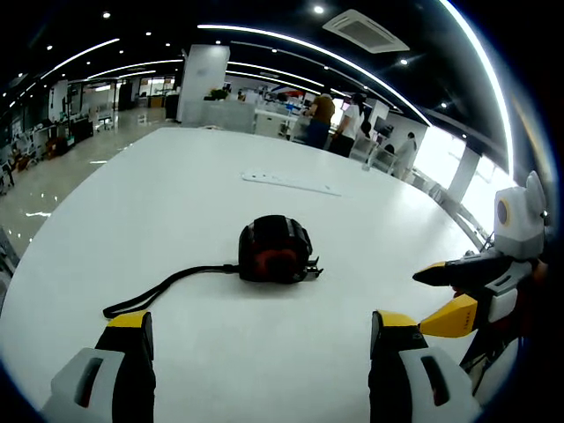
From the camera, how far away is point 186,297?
0.627 ft

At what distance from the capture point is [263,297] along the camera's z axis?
0.219 metres

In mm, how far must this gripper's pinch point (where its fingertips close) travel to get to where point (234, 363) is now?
96

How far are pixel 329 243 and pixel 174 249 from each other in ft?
0.867

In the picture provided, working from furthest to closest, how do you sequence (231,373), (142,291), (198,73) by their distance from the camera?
(198,73) > (142,291) > (231,373)

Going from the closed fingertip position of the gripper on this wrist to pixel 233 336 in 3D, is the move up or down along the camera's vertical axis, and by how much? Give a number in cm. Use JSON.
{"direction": "down", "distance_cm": 6.2}

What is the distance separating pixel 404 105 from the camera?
391.8 centimetres

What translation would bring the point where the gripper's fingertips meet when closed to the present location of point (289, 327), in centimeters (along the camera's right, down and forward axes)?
(1.8, 6.3, 7.8)

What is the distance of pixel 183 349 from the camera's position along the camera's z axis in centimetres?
14.3

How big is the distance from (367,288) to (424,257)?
0.995ft

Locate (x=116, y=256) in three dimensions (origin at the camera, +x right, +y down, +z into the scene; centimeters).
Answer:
(-21.9, 4.6, 19.6)

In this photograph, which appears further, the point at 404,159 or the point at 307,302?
the point at 404,159

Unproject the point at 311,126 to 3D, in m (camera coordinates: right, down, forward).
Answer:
(0.662, -1.579, 2.698)

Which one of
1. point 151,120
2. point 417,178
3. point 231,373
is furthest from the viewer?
point 417,178

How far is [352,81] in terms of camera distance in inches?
164.14

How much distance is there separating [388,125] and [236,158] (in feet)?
17.482

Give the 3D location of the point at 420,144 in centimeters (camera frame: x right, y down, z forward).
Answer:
(482.3, -252.5, 415.0)

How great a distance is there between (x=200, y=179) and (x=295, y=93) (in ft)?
21.346

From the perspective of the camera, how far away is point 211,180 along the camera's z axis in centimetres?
41.7

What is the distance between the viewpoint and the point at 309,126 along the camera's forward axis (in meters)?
2.724

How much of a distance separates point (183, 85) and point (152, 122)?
1.205 metres

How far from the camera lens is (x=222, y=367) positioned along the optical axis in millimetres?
140

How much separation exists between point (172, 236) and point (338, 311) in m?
0.265

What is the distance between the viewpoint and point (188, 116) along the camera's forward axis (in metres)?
0.874

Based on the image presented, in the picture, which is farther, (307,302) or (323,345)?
(307,302)

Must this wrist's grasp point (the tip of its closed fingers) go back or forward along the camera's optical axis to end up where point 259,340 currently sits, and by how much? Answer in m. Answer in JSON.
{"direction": "forward", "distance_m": 0.058}

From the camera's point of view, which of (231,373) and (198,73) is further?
(198,73)
